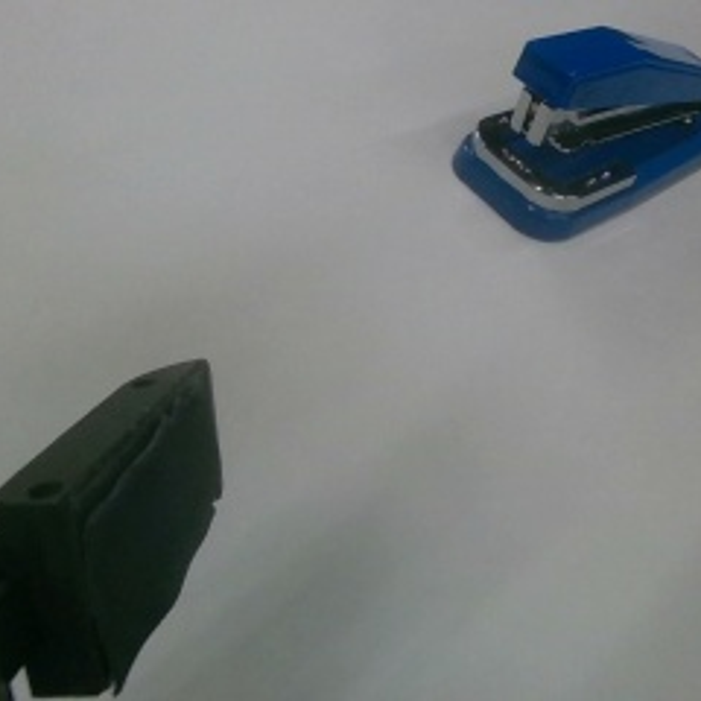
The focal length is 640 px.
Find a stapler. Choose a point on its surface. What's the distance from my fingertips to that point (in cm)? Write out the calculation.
Where the fingertips would meet: at (469, 392), depth ≈ 11.4 cm
Stapler: at (608, 129), depth ≈ 23.9 cm
Forward = object depth − fingertip depth = 23.9 − 11.4 = 12.5 cm
Right of the fingertips ≈ 6.4 cm
Down from the fingertips ≈ -9.1 cm
Total distance = √(forward² + right² + down²) = √(12.5² + 6.4² + (-9.1)²) = 16.7 cm
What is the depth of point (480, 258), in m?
0.22
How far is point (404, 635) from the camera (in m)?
0.14
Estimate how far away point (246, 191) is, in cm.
22.1
